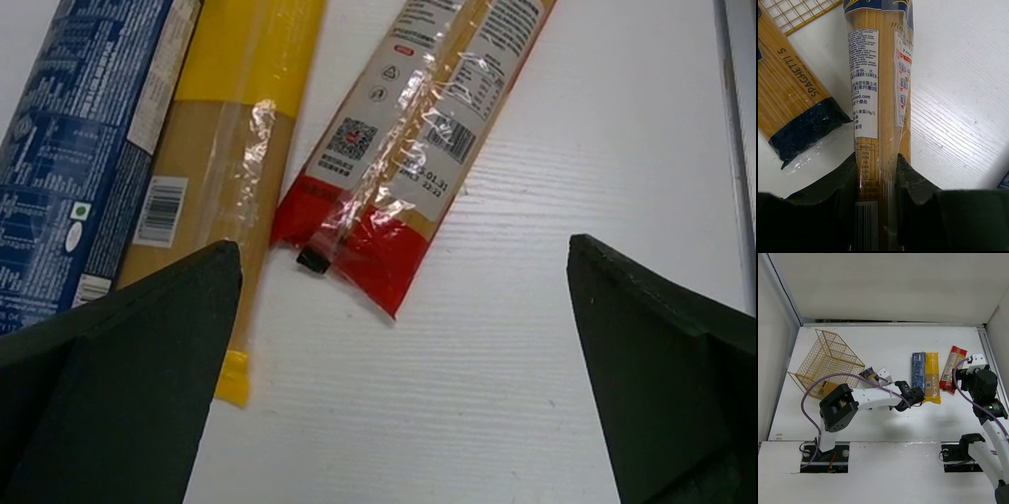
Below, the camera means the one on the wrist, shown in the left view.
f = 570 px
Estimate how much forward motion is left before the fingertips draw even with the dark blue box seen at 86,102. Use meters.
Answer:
0.129
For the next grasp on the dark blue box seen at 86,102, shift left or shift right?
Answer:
left
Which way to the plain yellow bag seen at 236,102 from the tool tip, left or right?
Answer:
left
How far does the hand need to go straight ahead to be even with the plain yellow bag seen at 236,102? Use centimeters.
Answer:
15.1
